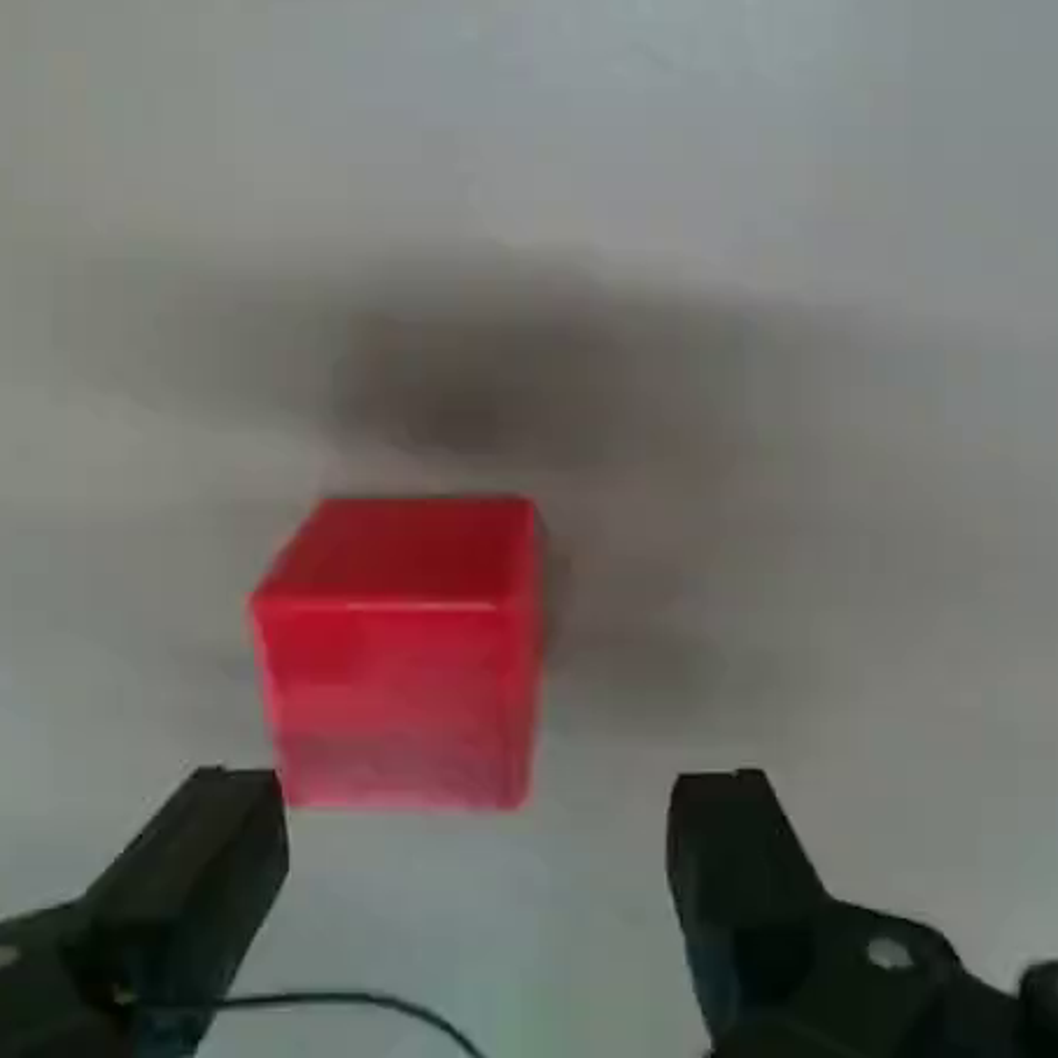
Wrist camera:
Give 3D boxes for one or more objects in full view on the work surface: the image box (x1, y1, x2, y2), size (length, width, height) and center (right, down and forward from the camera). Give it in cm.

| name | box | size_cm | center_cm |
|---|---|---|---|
| red cube | [249, 496, 541, 809] | [4.9, 4.6, 5.1] | [-2.2, 2.1, 19.0] |

